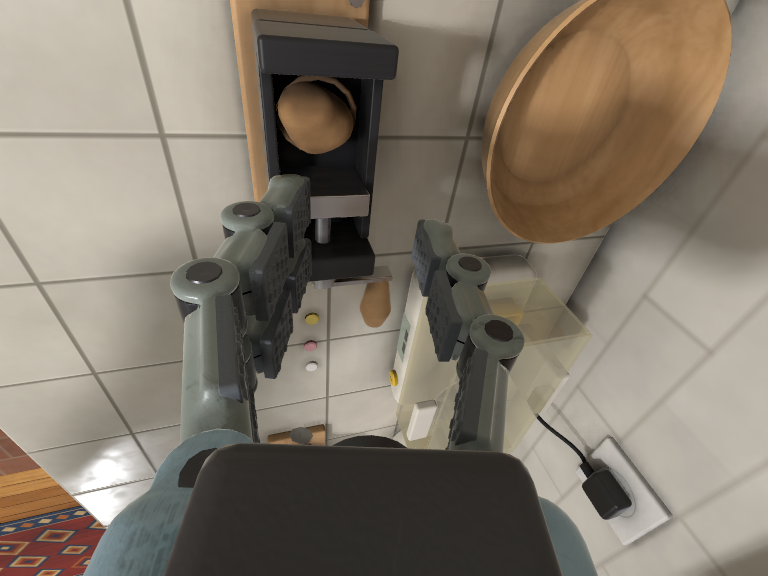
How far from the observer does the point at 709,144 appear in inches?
11.80

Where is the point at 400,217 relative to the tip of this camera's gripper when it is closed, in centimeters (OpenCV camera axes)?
(2.1, -4.1, 16.2)

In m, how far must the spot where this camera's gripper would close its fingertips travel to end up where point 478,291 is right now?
0.049

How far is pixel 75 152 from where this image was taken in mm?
215

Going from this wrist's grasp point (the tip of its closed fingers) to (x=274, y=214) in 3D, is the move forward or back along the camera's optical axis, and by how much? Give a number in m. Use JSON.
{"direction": "back", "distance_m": 0.028}

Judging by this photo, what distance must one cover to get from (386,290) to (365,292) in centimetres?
1.4

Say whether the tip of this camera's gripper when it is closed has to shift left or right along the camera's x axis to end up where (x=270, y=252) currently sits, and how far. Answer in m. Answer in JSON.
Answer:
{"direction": "left", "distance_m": 0.021}

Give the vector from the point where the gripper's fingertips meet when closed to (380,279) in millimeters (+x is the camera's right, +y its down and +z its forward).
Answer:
(6, 11, 90)

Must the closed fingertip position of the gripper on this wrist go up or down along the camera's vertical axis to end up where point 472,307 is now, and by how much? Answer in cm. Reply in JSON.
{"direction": "down", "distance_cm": 2.2}

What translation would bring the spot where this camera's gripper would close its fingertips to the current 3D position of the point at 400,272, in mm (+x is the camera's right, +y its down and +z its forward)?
(23, 2, 201)

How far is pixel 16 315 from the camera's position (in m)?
0.268

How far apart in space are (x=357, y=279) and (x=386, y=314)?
0.121 feet

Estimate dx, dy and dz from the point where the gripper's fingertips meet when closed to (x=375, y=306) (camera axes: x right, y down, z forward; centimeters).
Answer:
(0.3, 2.8, 10.1)

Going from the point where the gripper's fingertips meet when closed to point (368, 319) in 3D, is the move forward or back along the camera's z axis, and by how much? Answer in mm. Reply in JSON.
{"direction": "forward", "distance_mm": 109}

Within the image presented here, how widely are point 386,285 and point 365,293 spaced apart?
1.6 centimetres

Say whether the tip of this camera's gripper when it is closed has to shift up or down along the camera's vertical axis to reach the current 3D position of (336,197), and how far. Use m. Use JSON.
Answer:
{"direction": "up", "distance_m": 0.026}

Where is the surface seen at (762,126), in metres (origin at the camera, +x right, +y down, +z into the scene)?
(0.268, -0.114, 0.267)

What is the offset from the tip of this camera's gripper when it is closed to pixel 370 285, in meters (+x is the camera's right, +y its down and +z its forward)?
(0.000, 0.015, 0.096)

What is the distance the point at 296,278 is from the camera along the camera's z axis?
13.4 cm

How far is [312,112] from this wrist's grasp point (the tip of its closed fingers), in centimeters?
6.2
